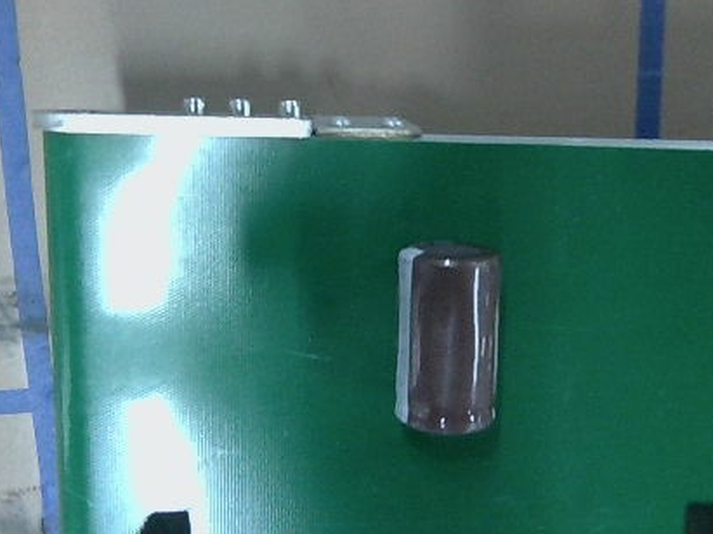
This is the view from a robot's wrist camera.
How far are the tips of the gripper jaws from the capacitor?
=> It measures 3.5 in.
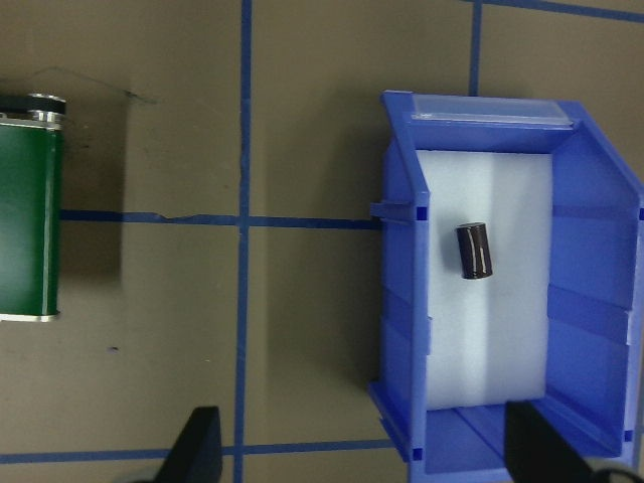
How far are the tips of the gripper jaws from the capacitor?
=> It measures 12.9 in.
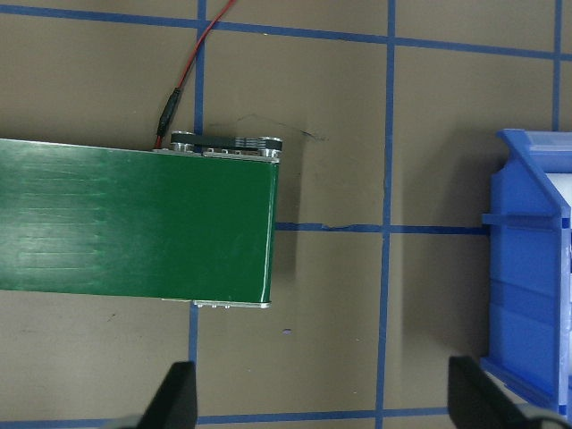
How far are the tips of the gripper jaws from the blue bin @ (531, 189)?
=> It measures 15.8 in.
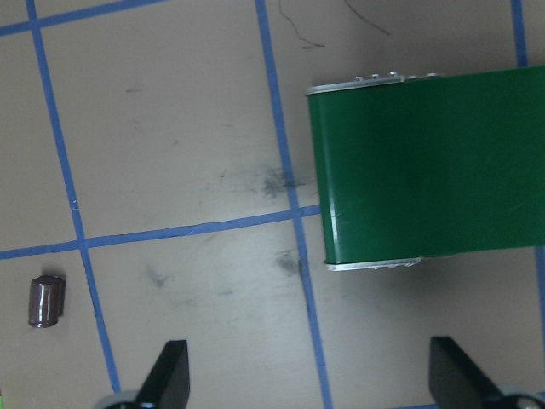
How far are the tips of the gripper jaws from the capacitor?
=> It measures 15.0 in.
